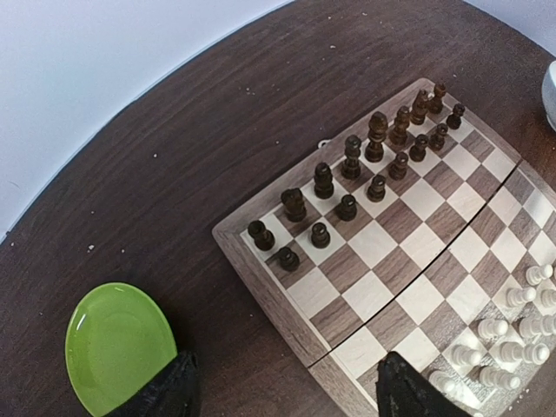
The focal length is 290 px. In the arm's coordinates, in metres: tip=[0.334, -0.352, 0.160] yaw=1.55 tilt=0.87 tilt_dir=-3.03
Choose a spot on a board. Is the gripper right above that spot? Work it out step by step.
Board: pixel (331, 307)
Where the gripper would land: (313, 355)
Offset right in the image: about 0.014 m
Offset up in the image: about 0.036 m
Image right, in the arm's axes = (cos(yaw), sin(yaw)) = (cos(1.55), sin(1.55)) = (0.021, 1.000)
Image up, in the arm's axes = (-sin(yaw), cos(yaw)) = (-1.000, 0.021)
Move = offset right * image right + offset up * image up = 0.014 * (0.021, 1.000) + 0.036 * (-1.000, 0.021) = (-0.036, 0.015) m
Target = tip + move = (0.334, -0.352) + (-0.036, 0.015) = (0.298, -0.337) m
Distance to move = sqrt((-0.036)^2 + 0.015^2) = 0.039 m
Lined up (within 0.02 m)? 0.039 >= 0.02, so no
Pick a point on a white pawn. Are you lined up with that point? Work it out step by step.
White pawn: pixel (491, 377)
Where the gripper would land: (313, 355)
Offset right in the image: about 0.136 m
Offset up in the image: about -0.031 m
Image right, in the arm's axes = (cos(yaw), sin(yaw)) = (cos(1.55), sin(1.55)) = (0.021, 1.000)
Image up, in the arm's axes = (-sin(yaw), cos(yaw)) = (-1.000, 0.021)
Move = offset right * image right + offset up * image up = 0.136 * (0.021, 1.000) + (-0.031) * (-1.000, 0.021) = (0.034, 0.135) m
Target = tip + move = (0.334, -0.352) + (0.034, 0.135) = (0.368, -0.217) m
Distance to move = sqrt(0.034^2 + 0.135^2) = 0.139 m
Lined up (within 0.02 m)? 0.139 >= 0.02, so no
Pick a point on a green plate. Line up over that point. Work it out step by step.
Green plate: pixel (120, 343)
Where the gripper would land: (313, 355)
Offset right in the image: about -0.193 m
Offset up in the image: about -0.006 m (as if seen from straight overhead; perspective puts the point's pixel above the landing spot)
Image right, in the arm's axes = (cos(yaw), sin(yaw)) = (cos(1.55), sin(1.55)) = (0.021, 1.000)
Image up, in the arm's axes = (-sin(yaw), cos(yaw)) = (-1.000, 0.021)
Move = offset right * image right + offset up * image up = -0.193 * (0.021, 1.000) + (-0.006) * (-1.000, 0.021) = (0.002, -0.193) m
Target = tip + move = (0.334, -0.352) + (0.002, -0.193) = (0.336, -0.545) m
Distance to move = sqrt(0.002^2 + (-0.193)^2) = 0.193 m
Lined up already (within 0.02 m)? 0.193 >= 0.02, so no
